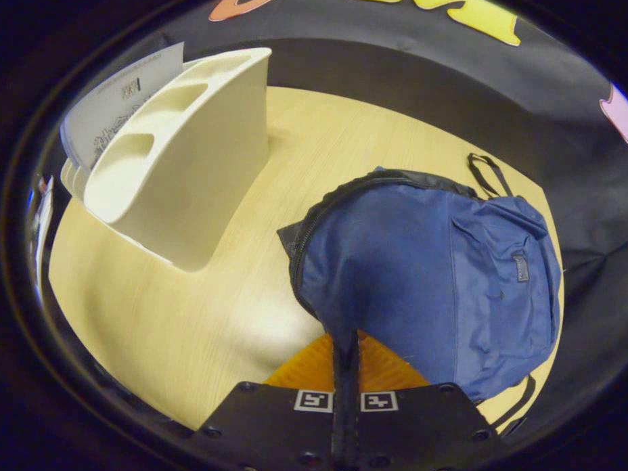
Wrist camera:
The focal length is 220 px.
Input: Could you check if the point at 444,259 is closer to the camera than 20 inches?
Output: Yes.
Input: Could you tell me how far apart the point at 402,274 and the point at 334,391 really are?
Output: About 6.5 inches.
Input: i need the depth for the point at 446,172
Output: About 12.6 inches.
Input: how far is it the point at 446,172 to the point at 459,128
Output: About 6.9 inches.
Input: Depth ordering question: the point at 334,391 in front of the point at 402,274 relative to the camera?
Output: Yes.
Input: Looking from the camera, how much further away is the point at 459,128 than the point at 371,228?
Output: About 4.9 inches.
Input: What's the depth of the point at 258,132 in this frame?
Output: About 9.0 inches.
